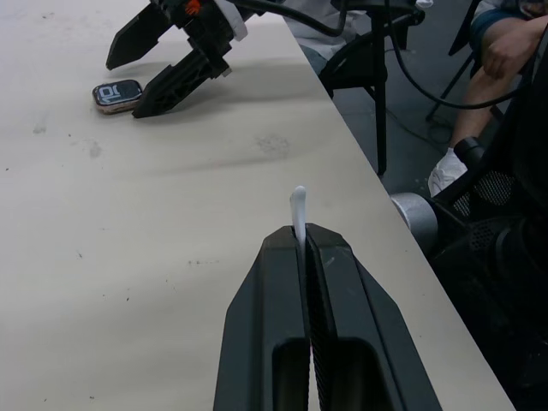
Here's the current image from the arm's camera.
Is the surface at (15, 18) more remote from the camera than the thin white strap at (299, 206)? yes
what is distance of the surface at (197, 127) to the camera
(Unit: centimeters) 28.3 centimeters
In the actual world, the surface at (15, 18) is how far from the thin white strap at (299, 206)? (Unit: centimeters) 50.4 centimeters
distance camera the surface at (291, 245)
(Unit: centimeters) 7.8 centimeters
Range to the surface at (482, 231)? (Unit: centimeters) 32.6 centimeters
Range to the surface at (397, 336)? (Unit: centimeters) 6.2 centimeters
